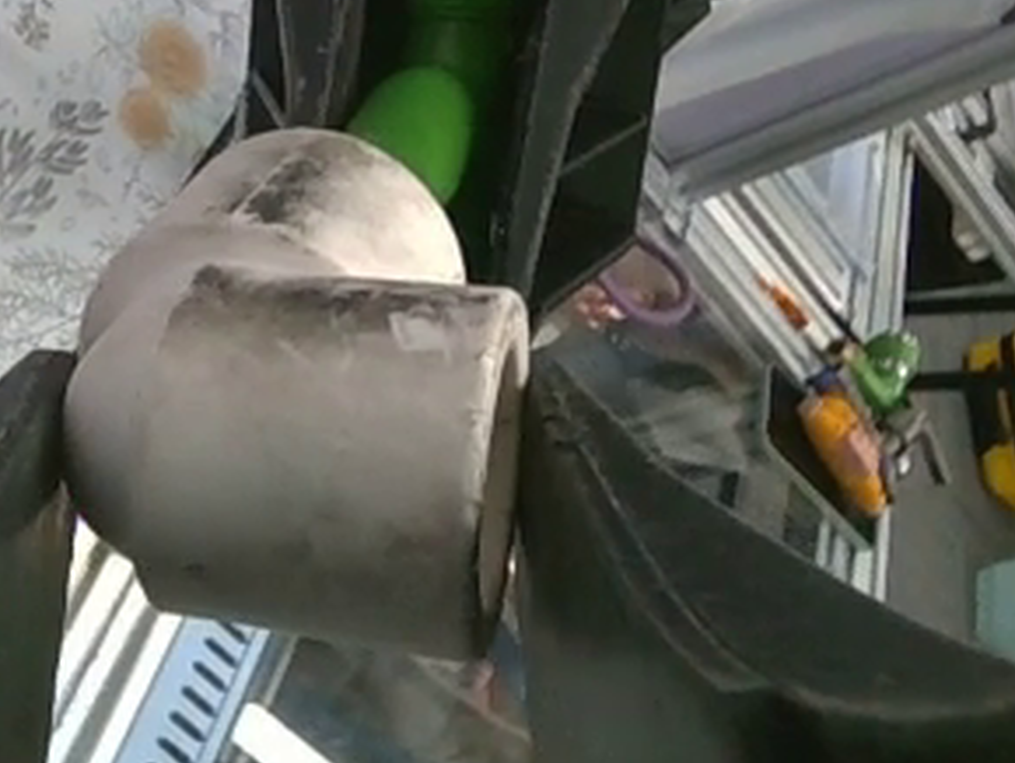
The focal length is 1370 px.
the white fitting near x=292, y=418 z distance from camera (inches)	4.4
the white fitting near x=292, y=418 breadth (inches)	1.6
